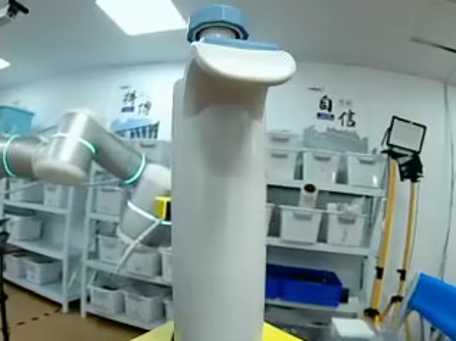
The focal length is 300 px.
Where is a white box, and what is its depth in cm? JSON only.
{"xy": [301, 222], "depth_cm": 196.5}
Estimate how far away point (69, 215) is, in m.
2.457
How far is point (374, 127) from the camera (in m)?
2.403
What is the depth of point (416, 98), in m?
2.294
